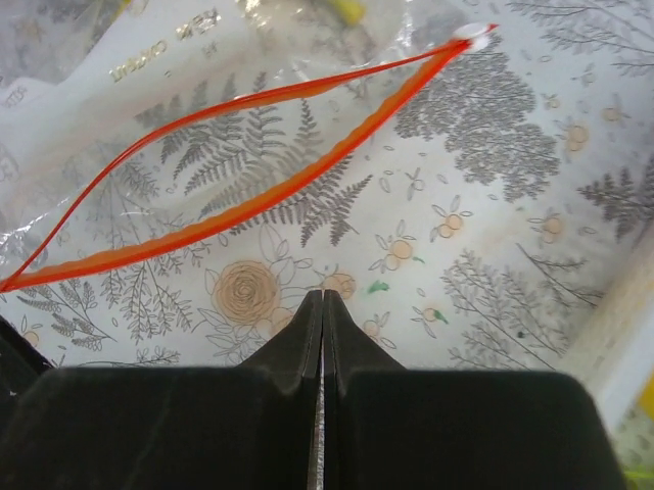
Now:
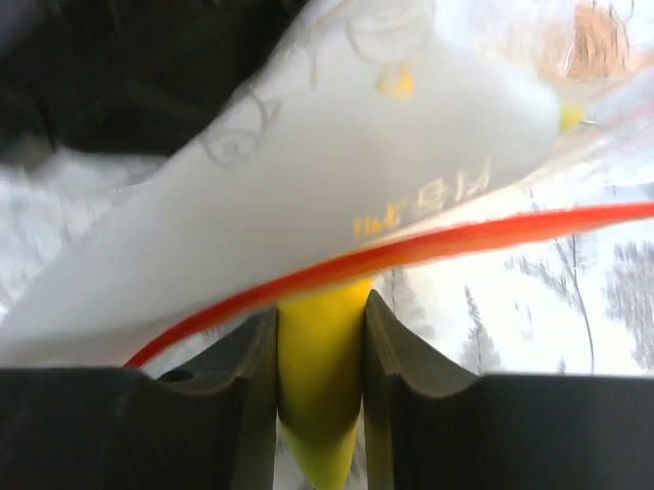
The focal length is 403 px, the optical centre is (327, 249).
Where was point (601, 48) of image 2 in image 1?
out of view
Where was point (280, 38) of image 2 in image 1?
out of view
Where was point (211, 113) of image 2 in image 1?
out of view
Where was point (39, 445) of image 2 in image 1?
on the gripper
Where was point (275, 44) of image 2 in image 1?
out of view
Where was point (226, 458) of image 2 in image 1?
on the gripper
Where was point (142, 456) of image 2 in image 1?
on the gripper
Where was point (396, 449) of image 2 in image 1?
on the gripper
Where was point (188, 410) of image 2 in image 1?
on the gripper
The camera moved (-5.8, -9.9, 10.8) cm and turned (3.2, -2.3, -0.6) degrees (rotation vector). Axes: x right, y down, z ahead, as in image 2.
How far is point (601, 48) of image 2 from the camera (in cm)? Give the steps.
Match in image 1: out of view, so can't triangulate
Depth ≈ 16.0 cm
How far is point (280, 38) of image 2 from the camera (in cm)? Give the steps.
Match in image 1: out of view, so can't triangulate
Depth ≈ 9.9 cm
